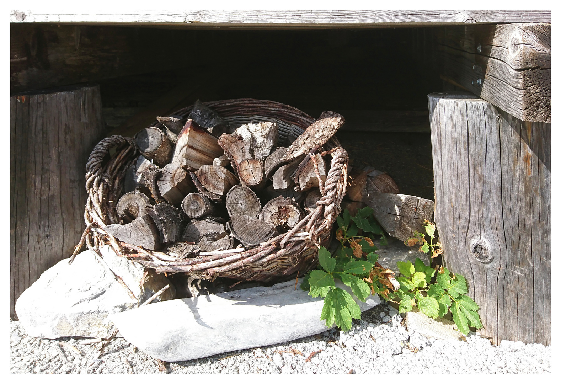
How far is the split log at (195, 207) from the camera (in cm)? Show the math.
Opposite edges: (181, 206), (213, 206)
True size ≈ 20.0 cm
Apparent size = 213 - 181 = 32 px
Focal length ≈ 400 px
Depth = focal length · true size / apparent size = 400 · 20.0 / 32 = 250.0 cm
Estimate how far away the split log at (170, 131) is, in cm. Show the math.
Opposite edges: (173, 116), (174, 143)
True size ≈ 19.2 cm
Apparent size = √((174 - 173)² + (143 - 116)²) = 27 px
Depth = focal length · true size / apparent size = 400 · 19.2 / 27 = 284.4 cm
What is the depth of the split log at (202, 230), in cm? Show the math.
Opposite edges: (183, 232), (225, 228)
True size ≈ 25.9 cm
Apparent size = √((225 - 183)² + (232 - 228)²) = 42 px
Depth = focal length · true size / apparent size = 400 · 25.9 / 42 = 246.7 cm
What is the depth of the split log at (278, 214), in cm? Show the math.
Opposite edges: (266, 203), (298, 221)
True size ≈ 22.3 cm
Apparent size = √((298 - 266)² + (221 - 203)²) = 37 px
Depth = focal length · true size / apparent size = 400 · 22.3 / 37 = 241.1 cm
